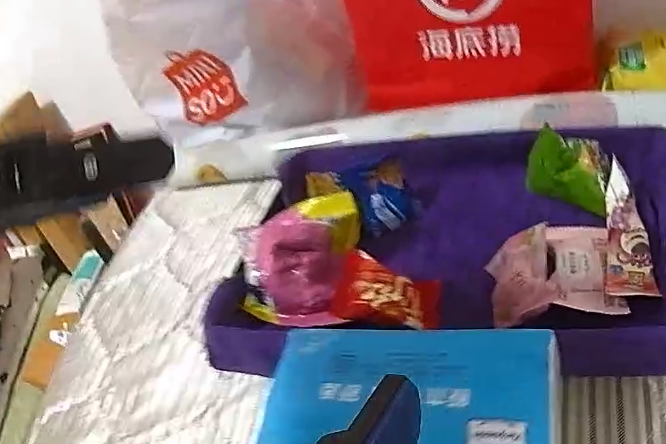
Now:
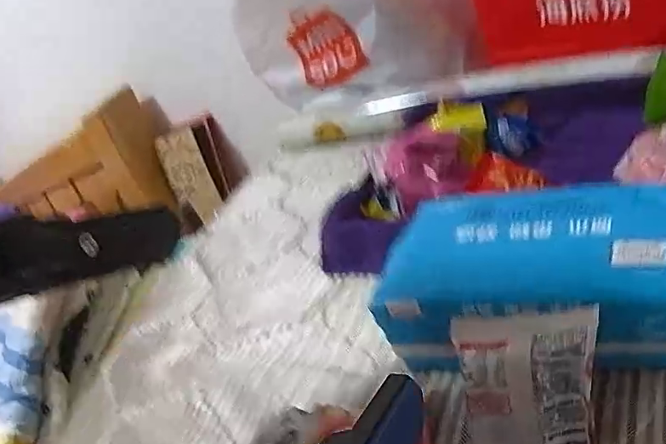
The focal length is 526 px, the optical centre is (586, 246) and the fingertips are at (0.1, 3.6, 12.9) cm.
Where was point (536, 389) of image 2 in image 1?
out of view
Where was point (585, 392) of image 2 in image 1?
out of view
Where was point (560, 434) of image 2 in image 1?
out of view
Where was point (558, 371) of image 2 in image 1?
out of view
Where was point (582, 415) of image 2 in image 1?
out of view
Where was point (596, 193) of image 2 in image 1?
[458, 346]
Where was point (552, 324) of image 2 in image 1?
out of view
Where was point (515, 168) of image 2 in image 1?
[382, 275]
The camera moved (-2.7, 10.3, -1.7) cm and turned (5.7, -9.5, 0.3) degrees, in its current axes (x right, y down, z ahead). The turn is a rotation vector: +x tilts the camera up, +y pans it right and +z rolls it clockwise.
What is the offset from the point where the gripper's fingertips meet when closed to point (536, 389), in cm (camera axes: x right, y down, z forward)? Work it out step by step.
In image 1: out of view, so can't triangulate
Depth by eye ≈ 21.2 cm
Right of the camera ≈ -2.1 cm
Down from the camera ≈ 5.9 cm
Offset = (right, down, depth) - fingertips = (-2.1, 5.9, 21.2) - (0.1, 3.6, 12.9) = (-2.2, 2.3, 8.3) cm
Between the fingers? no
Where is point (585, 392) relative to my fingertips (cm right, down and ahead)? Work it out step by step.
In image 1: out of view, so can't triangulate
Depth by eye ≈ 21.3 cm
Right of the camera ≈ 0.0 cm
Down from the camera ≈ 6.1 cm
Offset = (right, down, depth) - fingertips = (0.0, 6.1, 21.3) - (0.1, 3.6, 12.9) = (-0.1, 2.5, 8.4) cm
Between the fingers? no
